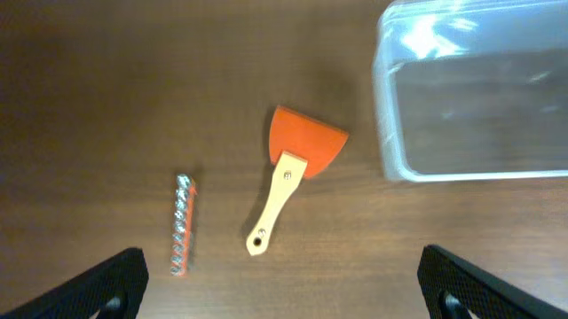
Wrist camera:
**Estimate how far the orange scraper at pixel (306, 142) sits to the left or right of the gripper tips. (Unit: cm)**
Right: 2.7 centimetres.

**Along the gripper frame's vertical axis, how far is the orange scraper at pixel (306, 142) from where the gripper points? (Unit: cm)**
Down: 6.7 centimetres.

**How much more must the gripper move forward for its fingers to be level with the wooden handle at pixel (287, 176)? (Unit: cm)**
About 24.0 centimetres.

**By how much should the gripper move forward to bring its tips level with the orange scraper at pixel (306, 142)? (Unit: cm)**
About 26.6 centimetres.

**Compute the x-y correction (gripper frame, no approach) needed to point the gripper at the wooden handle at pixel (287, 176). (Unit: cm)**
Right: 0.3 centimetres; down: 10.3 centimetres.

